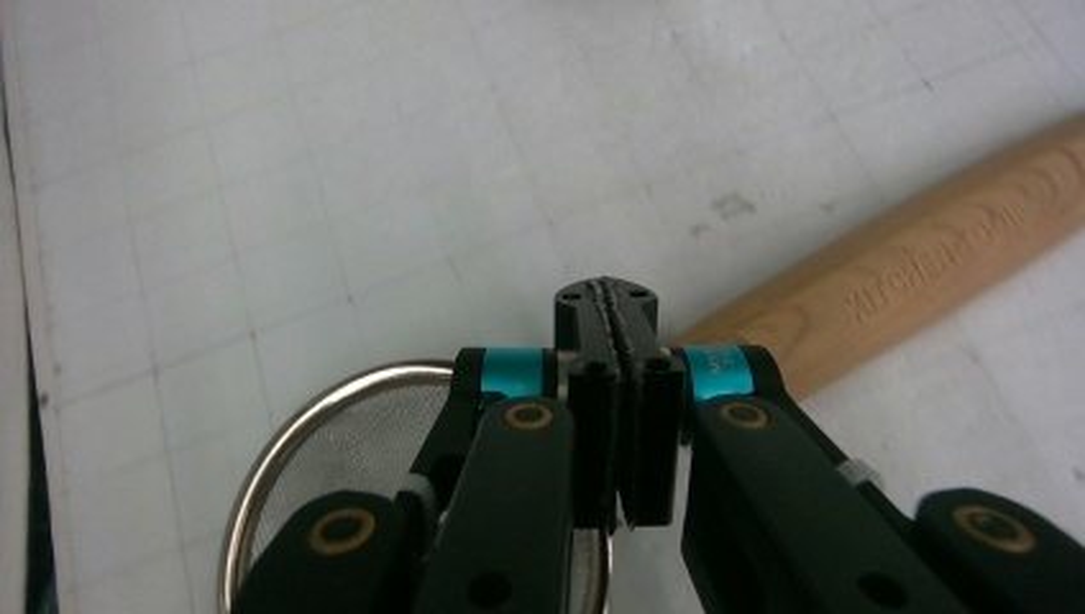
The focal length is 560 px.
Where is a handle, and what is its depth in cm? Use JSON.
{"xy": [922, 269], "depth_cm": 10.4}
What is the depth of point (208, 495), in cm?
11.6
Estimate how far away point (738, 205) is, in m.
0.12
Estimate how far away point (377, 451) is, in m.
0.10
